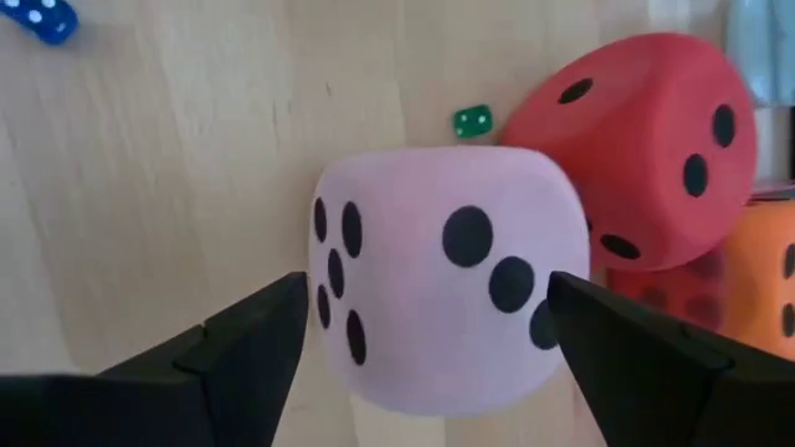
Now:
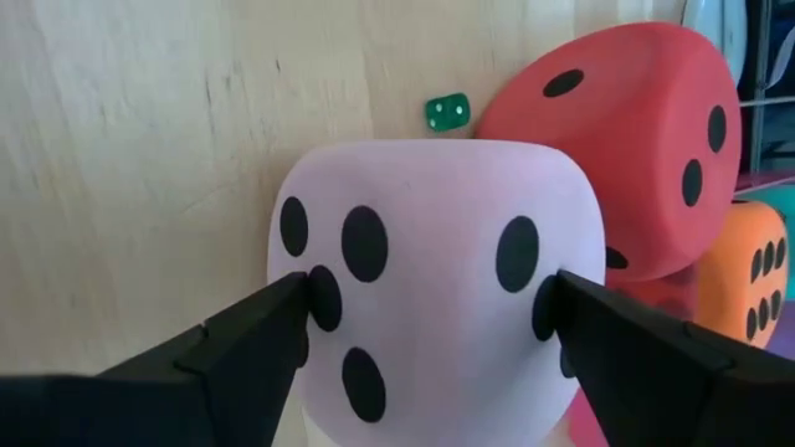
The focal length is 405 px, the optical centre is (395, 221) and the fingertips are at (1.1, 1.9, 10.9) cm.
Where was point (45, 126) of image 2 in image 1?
[164, 143]
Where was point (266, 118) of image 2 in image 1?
[318, 132]
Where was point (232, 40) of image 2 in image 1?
[294, 75]
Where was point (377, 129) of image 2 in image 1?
[408, 139]
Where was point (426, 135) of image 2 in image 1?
[451, 142]
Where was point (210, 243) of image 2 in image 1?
[272, 231]
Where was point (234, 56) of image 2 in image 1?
[295, 85]
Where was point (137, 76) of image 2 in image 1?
[225, 104]
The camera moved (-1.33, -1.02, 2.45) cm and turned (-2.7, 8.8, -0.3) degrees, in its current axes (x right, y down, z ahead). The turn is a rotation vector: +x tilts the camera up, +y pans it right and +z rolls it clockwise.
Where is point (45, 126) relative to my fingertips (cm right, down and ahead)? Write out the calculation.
Match in image 1: (164, 143)
Lens distortion: small
Corrected for the turn = (164, 143) rotated by (2.7, -8.8, 0.3) degrees = (70, 112)
Parallax in x = 70 - 45 = 25 px
Pixels from centre = 70 - 395 = -325 px
Depth = (focal length * move right - pixels from centre * move ahead) / parallax = (405 * (-1.33) - (-325) * 2.45) / 25 = (-538.65 - (-796.25)) / 25 = 257.6 / 25 = 10.3 cm
Right of the camera = (x - centre x) * depth / focal length = (45 - 395) * 10.3 / 405 = -8.9 cm
Down from the camera = (y - centre y) * depth / focal length = (126 - 221) * 10.3 / 405 = -2.4 cm
Offset = (right, down, depth) - fingertips = (-8.9, -2.4, 10.3) - (1.1, 1.9, 10.9) = (-10.0, -4.3, -0.6) cm
If I closed now, would that point be between the fingertips? no
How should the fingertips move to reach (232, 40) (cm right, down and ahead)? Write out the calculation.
Match in image 1: (294, 75)
Lens distortion: small
Corrected for the turn = (294, 75) rotated by (2.7, -8.8, 0.3) degrees = (223, 44)
Parallax in x = 223 - 232 = -9 px, too small to triangulate
Depth by eye ≈ 11.9 cm
Right of the camera = (x - centre x) * depth / focal length = (232 - 395) * 11.9 / 405 = -4.8 cm
Down from the camera = (y - centre y) * depth / focal length = (40 - 221) * 11.9 / 405 = -5.3 cm
Offset = (right, down, depth) - fingertips = (-4.8, -5.3, 11.9) - (1.1, 1.9, 10.9) = (-5.9, -7.2, 1.0) cm
If I closed now, would that point be between the fingertips? no
